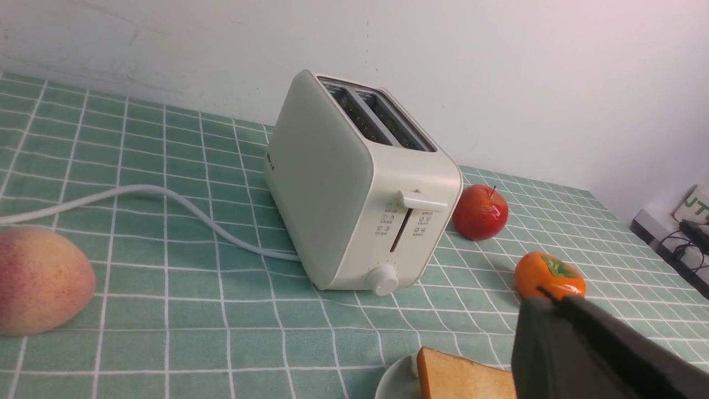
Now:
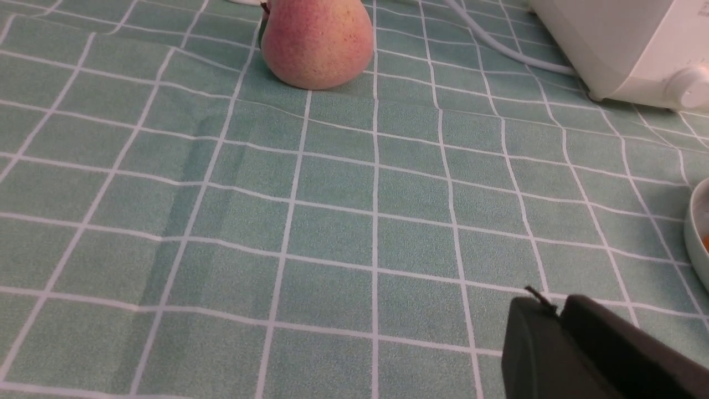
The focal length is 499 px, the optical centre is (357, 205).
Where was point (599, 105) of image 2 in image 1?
[320, 293]
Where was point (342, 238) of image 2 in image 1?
out of view
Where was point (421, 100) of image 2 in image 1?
[152, 319]
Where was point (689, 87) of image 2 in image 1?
[380, 283]
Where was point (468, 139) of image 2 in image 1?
[194, 359]
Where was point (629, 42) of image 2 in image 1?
[334, 249]
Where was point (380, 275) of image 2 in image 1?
out of view
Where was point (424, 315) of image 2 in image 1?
out of view
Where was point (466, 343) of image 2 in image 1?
out of view
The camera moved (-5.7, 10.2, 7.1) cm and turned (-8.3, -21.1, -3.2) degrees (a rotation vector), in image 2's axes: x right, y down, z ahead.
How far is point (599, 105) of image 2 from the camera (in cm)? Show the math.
In image 1: (320, 293)
Lens distortion: small
Corrected for the turn = (320, 293) rotated by (8.3, 21.1, 3.2) degrees = (505, 224)
Disparity in y = 224 − 105 = 119 px
Pixels from centre = 224 − 205 = 19 px
Depth = (focal length × move down − pixels from centre × move ahead) ÷ disparity = (499 × 10.2 − 19 × 7.1) ÷ 119 = (5089.8 − 134.9) ÷ 119 = 4954.9 ÷ 119 = 41.6 cm
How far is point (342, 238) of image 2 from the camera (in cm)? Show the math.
In image 1: out of view, so can't triangulate
Depth by eye ≈ 25.6 cm
